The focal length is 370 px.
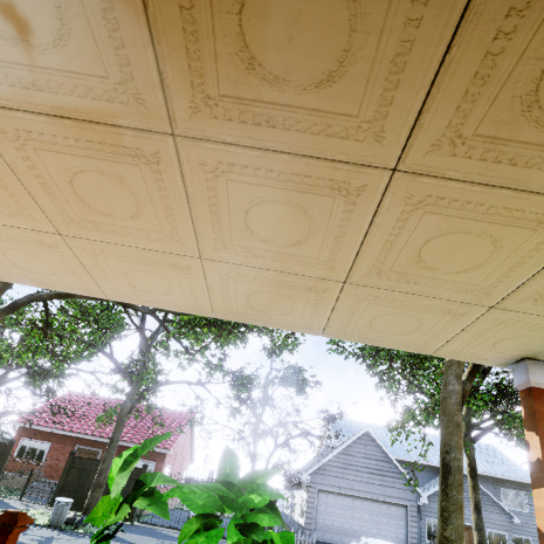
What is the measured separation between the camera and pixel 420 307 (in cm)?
266

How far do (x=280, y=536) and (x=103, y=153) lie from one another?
9.37 ft

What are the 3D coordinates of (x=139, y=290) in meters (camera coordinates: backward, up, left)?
(-3.21, -0.17, 1.13)

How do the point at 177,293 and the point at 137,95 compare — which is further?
the point at 177,293

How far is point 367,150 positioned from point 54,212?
77.2 inches

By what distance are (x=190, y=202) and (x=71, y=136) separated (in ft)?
2.06

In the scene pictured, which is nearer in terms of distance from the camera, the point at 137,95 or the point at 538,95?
the point at 538,95

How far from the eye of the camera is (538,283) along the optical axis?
2.20 m

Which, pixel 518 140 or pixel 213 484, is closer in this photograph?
pixel 518 140

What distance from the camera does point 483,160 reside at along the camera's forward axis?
1.59 metres

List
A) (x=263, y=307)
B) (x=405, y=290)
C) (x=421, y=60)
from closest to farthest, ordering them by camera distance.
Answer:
(x=421, y=60)
(x=405, y=290)
(x=263, y=307)

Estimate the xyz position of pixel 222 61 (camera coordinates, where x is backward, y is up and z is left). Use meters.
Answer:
(-1.43, 0.75, 0.18)

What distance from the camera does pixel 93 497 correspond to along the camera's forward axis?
596 inches

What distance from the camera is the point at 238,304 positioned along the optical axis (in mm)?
3121

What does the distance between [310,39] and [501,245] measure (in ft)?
4.65

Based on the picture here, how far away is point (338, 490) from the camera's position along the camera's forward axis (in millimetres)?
19627

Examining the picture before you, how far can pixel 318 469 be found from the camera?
20.2m

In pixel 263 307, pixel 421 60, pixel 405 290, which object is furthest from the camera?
pixel 263 307

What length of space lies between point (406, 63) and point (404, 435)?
3607cm

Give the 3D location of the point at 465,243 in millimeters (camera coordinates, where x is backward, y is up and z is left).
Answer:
(-2024, 141, -1036)

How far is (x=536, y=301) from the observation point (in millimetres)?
2355

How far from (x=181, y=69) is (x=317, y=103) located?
0.53m

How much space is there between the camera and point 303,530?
1862 centimetres
